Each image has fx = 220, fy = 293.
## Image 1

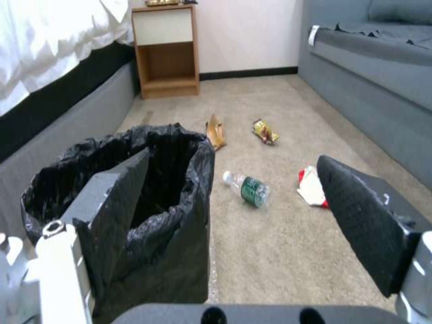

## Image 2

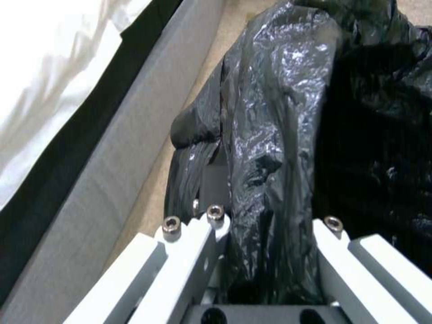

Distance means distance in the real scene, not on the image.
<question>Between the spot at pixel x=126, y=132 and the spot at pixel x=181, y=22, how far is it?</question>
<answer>349 mm.</answer>
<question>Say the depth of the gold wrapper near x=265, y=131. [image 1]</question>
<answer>1034 mm.</answer>
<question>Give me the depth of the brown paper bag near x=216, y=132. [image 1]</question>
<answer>989 mm.</answer>
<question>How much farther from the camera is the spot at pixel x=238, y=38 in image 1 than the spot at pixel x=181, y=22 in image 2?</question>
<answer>1057 mm.</answer>
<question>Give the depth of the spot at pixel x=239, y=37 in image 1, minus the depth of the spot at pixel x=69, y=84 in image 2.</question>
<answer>1426 mm.</answer>
